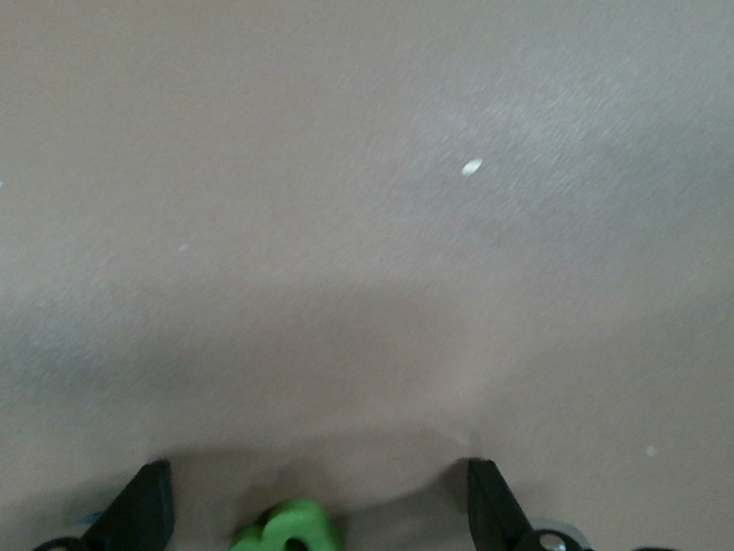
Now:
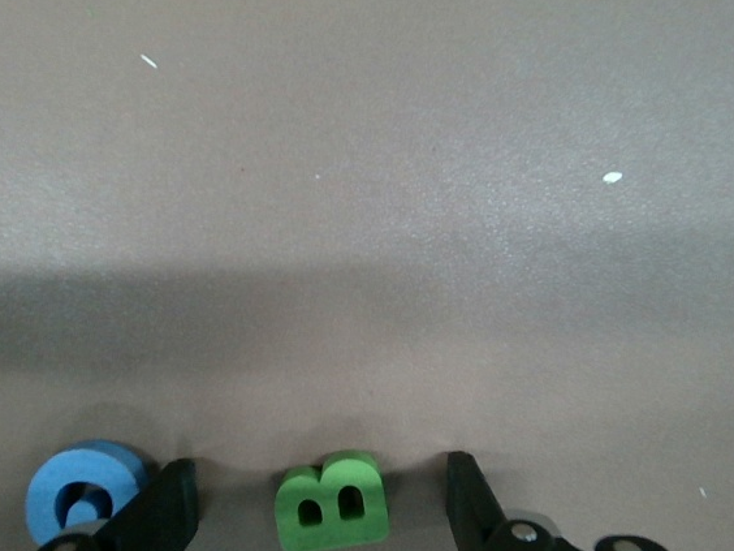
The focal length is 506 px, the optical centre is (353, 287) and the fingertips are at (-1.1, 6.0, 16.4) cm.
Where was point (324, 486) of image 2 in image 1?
[268, 543]
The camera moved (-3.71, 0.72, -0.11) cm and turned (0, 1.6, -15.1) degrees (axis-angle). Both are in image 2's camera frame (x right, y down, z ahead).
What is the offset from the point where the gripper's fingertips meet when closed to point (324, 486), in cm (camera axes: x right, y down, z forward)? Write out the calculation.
In image 1: (268, 543)
Lens distortion: small
Corrected for the turn = (268, 543) rotated by (0, -1.6, 15.1) degrees = (189, 512)
Parallax in x = 189 − 324 = -135 px
Pixels from centre = 189 − 353 = -164 px
Depth = (focal length × move right − pixels from centre × move ahead) ÷ parallax = (506 × (-3.71) − (-164) × (-0.11)) ÷ (-135) = (-1877.26 − 18.04) ÷ (-135) = -1895.3 ÷ (-135) = 14.0 cm
Right of the camera = (x − centre x) × depth ÷ focal length = (324 − 353) × 14.0 ÷ 506 = -0.8 cm
Down from the camera = (y − centre y) × depth ÷ focal length = (486 − 287) × 14.0 ÷ 506 = 5.5 cm
From the fingertips = (right, down, depth) − fingertips = (-0.8, 5.5, 14.0) − (-1.1, 6.0, 16.4) = (0.3, -0.5, -2.4) cm
If I closed now, would that point be between the fingertips? yes
